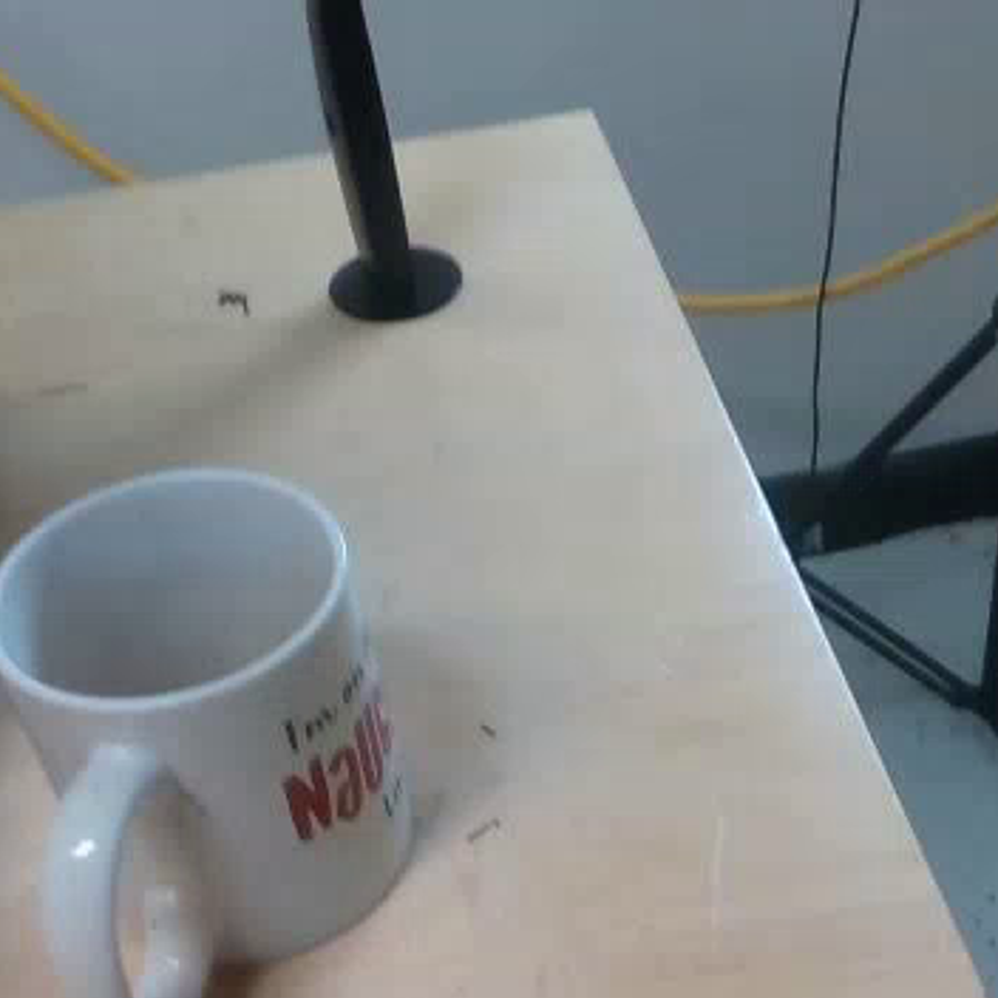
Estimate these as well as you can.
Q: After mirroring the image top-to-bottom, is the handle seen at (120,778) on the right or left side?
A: Left
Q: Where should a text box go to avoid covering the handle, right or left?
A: Right
